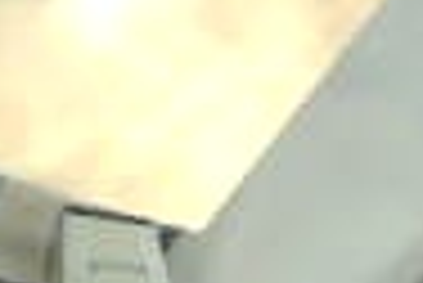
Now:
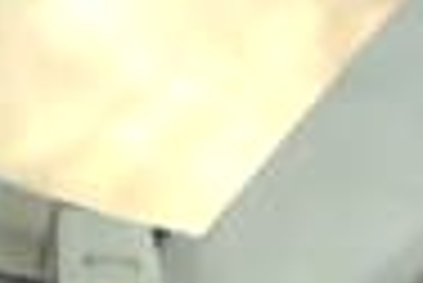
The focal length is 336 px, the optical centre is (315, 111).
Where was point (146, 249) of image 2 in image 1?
[151, 254]
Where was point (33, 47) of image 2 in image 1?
[28, 34]
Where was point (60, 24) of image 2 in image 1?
[55, 11]
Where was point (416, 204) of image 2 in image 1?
[422, 198]
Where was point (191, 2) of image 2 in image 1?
out of view
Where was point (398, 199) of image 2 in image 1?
[403, 194]
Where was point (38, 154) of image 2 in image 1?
[34, 146]
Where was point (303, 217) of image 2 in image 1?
[308, 217]
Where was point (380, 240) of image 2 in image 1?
[386, 236]
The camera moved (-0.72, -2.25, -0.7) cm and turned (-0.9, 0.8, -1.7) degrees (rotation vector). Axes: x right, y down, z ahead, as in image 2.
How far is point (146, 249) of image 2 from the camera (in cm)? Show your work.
Same point in image 1: (151, 254)
Lens distortion: too large to triangulate
Depth by eye ≈ 117.5 cm
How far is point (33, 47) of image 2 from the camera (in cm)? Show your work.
Same point in image 1: (28, 34)
Lens distortion: too large to triangulate
Depth by eye ≈ 23.7 cm
